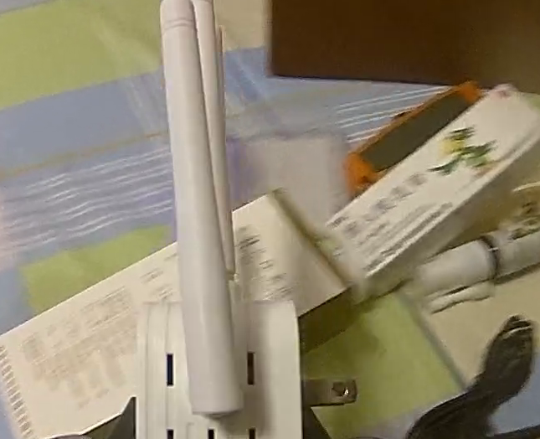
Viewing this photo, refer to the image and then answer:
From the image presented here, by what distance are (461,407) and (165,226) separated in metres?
0.180

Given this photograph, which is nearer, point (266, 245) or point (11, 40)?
point (266, 245)

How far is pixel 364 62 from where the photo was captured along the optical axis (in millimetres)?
420

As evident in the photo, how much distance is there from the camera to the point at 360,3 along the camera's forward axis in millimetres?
385

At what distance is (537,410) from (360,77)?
0.843 feet

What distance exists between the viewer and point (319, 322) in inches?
9.65

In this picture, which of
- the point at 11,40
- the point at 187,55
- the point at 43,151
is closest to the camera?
the point at 187,55

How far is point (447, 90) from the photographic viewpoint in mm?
404

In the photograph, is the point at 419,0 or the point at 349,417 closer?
the point at 349,417

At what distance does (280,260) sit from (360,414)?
8.1 centimetres

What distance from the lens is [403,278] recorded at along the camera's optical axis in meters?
0.306

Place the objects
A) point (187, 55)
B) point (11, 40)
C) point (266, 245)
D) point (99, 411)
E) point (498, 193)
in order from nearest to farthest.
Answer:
point (187, 55) < point (99, 411) < point (266, 245) < point (498, 193) < point (11, 40)

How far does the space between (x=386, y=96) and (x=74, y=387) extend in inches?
11.53

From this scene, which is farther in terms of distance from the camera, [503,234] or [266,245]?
[503,234]

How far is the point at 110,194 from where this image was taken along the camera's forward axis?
1.151 ft

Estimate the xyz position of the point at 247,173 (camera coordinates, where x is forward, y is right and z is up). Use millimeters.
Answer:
(367, -13, 27)

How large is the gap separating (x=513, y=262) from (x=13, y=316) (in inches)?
10.03

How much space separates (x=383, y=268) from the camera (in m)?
0.292

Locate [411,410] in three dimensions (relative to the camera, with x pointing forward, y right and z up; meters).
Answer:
(0.268, 0.065, -0.085)

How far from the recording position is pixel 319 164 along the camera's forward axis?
0.374 meters

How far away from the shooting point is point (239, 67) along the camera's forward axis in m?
0.441

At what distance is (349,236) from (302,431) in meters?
0.194

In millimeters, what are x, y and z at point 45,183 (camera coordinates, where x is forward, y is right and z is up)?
(355, -132, 22)
